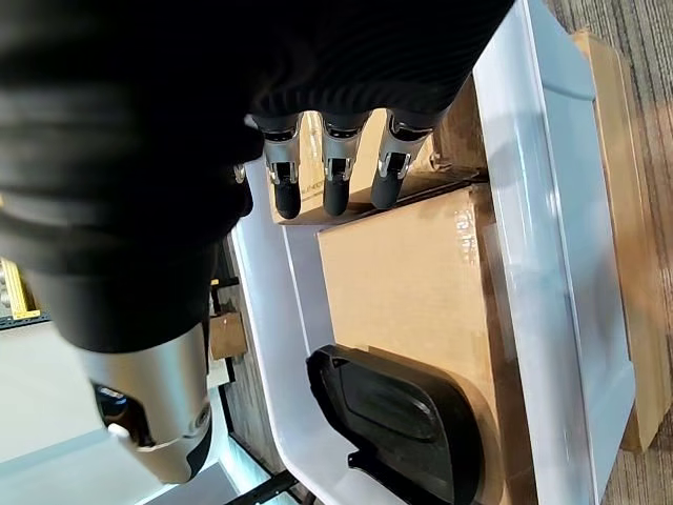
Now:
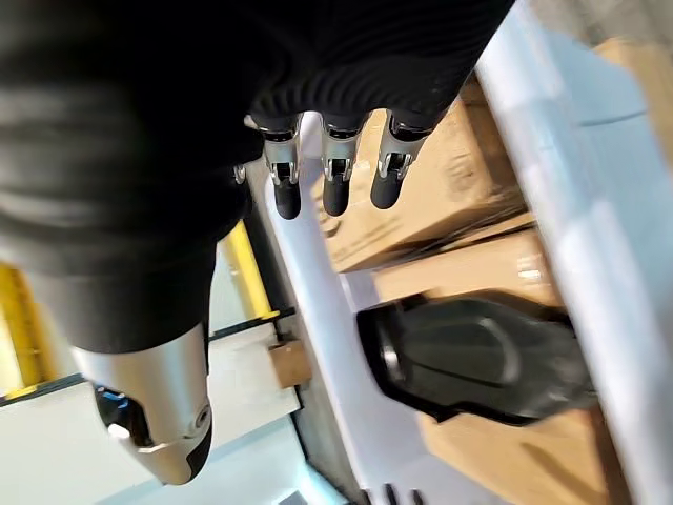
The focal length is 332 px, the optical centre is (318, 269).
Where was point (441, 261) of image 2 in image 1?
[383, 218]
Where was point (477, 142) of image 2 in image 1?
hidden
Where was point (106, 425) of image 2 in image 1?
on the gripper
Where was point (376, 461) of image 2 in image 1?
[294, 426]
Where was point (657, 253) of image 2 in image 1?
[586, 233]
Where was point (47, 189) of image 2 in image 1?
on the gripper
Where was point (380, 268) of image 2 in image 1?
[322, 228]
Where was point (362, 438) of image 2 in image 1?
[282, 402]
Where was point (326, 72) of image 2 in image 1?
on the gripper
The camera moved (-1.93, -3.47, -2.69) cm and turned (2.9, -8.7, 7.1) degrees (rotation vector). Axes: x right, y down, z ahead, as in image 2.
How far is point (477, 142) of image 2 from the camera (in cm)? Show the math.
Same point in image 1: hidden, so can't triangulate
Depth ~ 24.7 cm
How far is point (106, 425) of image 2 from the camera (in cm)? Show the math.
Same point in image 1: it moves with the camera, so can't triangulate
Depth ~ 7.1 cm
